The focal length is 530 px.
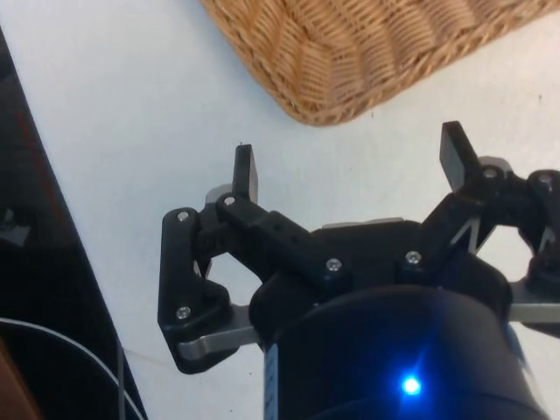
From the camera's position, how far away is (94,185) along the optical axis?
512mm

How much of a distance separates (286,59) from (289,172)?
13.0cm

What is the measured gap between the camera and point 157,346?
646mm

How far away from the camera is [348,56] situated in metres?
0.38

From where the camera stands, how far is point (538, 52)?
392mm

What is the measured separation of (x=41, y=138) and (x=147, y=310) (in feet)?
0.74

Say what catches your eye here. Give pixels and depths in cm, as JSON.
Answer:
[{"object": "basket", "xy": [351, 61], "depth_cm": 38.1}]

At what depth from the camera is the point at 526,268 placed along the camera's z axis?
1.676ft

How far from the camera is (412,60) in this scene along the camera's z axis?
34.4 cm

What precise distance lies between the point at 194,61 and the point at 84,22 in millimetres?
89

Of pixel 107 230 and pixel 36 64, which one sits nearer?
pixel 36 64

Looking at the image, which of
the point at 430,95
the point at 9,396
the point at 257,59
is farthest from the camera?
the point at 9,396

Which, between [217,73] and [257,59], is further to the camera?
[217,73]

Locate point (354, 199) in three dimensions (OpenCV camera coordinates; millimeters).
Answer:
(67, -18, 487)

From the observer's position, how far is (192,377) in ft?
2.21

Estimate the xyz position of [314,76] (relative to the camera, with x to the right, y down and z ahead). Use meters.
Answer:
(0.024, -0.102, 0.381)

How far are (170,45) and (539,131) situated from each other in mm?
300

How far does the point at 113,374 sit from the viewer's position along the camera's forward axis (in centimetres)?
74.8
